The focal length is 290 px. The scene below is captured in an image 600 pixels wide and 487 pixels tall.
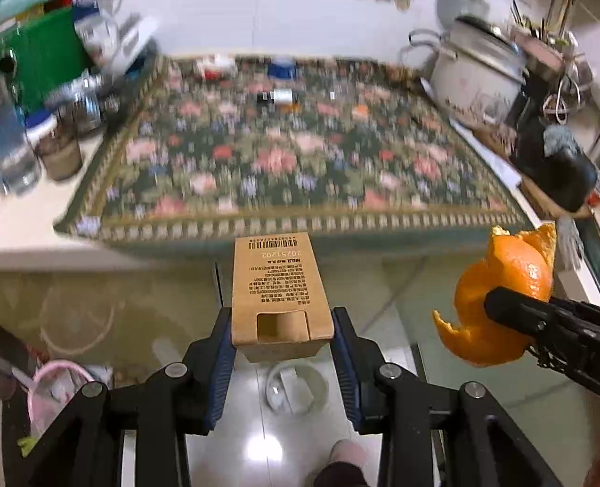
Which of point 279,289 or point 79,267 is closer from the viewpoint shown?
point 279,289

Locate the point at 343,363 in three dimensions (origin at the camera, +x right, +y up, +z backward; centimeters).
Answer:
(1.4, -3.9, -8.9)

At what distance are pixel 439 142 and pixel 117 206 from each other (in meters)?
0.593

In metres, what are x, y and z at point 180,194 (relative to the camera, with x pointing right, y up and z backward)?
(-0.146, 0.061, -0.331)

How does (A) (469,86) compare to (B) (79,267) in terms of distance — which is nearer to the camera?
(B) (79,267)

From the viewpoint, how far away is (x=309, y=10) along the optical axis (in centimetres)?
54.4

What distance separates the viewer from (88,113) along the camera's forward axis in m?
0.344

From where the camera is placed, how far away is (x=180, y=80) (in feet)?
1.792

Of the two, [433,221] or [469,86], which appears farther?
[469,86]

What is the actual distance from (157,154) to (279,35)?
18.85 inches

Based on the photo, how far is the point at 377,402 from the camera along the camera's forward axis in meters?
0.068

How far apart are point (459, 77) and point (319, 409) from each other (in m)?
1.083

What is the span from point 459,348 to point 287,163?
32.4 centimetres

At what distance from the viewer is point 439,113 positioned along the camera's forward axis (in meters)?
0.650

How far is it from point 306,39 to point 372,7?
204 mm

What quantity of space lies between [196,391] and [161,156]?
1.257 feet

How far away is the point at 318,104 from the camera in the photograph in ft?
1.760

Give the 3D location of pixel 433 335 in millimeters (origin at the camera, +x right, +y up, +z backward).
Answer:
(480, -326, -922)

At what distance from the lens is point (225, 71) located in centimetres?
55.3

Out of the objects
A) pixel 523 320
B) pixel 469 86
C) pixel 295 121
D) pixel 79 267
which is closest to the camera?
pixel 523 320

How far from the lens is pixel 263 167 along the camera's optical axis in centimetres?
38.3

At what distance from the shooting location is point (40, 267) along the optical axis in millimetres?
270

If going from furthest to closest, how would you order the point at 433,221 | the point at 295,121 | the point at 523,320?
the point at 295,121 → the point at 433,221 → the point at 523,320
